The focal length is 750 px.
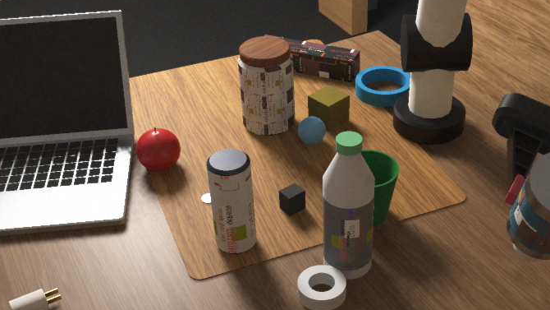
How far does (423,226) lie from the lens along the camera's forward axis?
99.9 cm

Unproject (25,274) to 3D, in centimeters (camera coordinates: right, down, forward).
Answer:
(-31.6, 15.1, 96.3)

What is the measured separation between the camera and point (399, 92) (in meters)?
1.229

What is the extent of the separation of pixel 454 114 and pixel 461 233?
235mm

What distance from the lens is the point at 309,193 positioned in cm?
106.4

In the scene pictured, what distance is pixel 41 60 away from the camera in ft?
3.831

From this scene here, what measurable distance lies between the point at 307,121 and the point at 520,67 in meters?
0.505

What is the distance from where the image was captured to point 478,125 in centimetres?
118.7

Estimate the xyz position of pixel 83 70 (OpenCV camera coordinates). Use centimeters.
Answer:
(-29.5, -13.0, 117.2)

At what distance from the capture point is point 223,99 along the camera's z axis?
1.281m

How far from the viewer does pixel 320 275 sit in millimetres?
915

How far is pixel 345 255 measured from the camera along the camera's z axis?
90.4cm

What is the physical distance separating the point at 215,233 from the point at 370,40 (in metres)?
0.623
